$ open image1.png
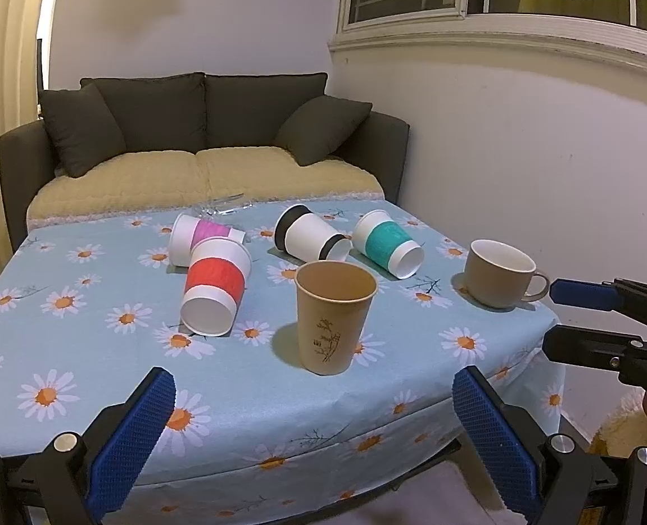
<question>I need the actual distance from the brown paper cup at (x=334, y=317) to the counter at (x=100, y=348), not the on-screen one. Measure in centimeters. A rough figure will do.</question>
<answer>23 centimeters</answer>
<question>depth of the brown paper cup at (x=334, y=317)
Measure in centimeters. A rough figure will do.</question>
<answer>27 centimeters</answer>
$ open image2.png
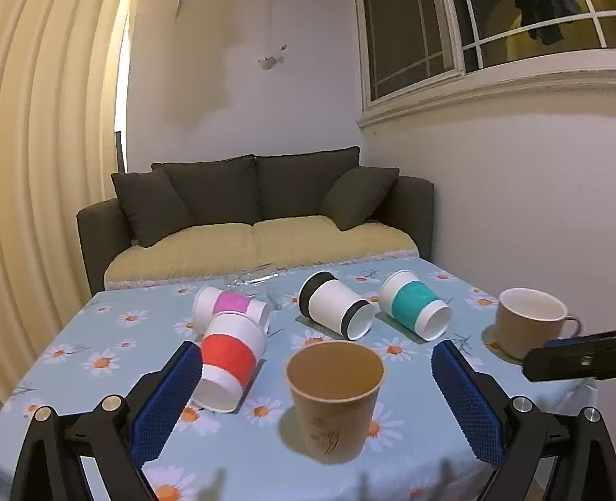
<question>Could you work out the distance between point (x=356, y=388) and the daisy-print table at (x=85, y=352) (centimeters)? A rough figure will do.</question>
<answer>39 centimeters</answer>
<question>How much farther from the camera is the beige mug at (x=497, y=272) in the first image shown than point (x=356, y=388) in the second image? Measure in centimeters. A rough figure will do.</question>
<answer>20 centimeters</answer>
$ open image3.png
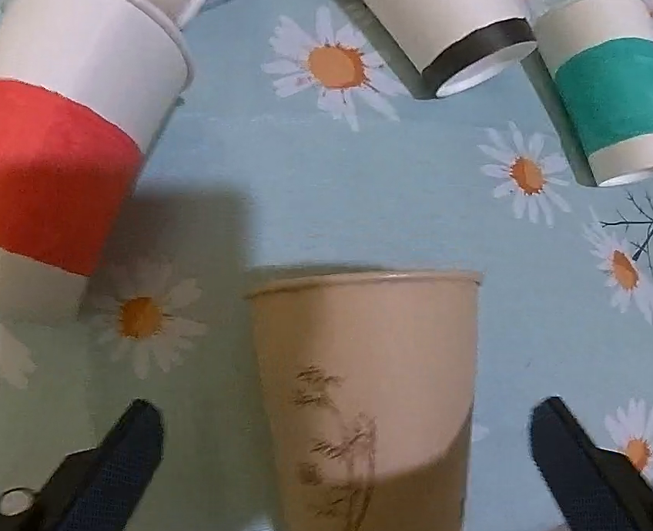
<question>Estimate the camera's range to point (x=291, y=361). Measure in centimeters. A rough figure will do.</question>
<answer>11 centimeters</answer>
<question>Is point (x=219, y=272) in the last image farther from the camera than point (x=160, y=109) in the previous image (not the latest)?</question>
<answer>nope</answer>
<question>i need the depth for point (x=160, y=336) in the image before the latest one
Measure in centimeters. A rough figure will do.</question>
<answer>38 centimeters</answer>
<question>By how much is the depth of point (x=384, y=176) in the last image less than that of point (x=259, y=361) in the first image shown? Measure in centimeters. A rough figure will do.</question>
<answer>12 centimeters</answer>
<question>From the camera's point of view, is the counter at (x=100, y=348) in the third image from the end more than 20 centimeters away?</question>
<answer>yep</answer>
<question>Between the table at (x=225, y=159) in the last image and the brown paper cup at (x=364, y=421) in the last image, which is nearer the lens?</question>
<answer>the brown paper cup</answer>
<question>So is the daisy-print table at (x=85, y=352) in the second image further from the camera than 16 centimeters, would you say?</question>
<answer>yep</answer>
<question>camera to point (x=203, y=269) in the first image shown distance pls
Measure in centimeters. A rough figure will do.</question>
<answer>33 centimeters</answer>
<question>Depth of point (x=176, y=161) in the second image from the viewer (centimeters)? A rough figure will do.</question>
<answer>141 centimeters</answer>
